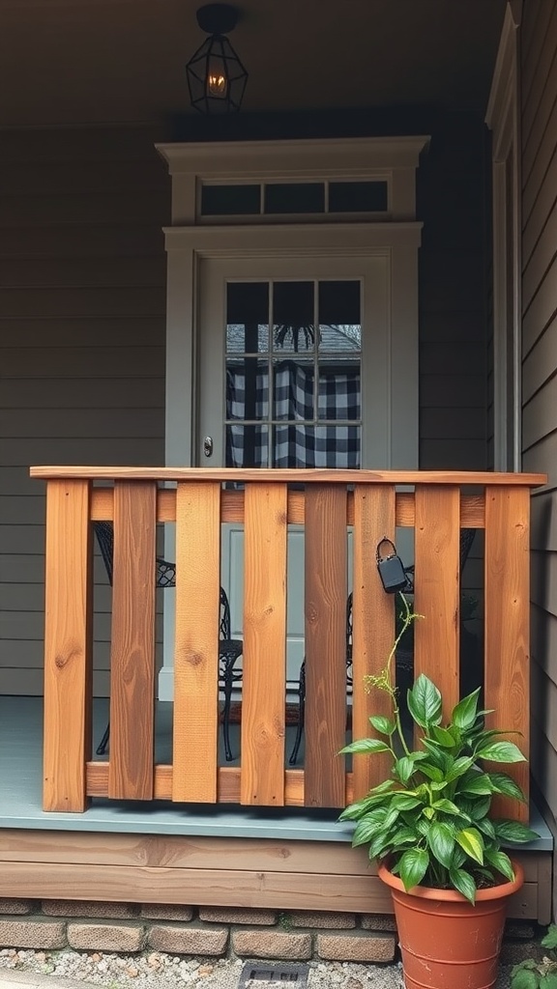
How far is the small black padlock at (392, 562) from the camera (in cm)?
206.2
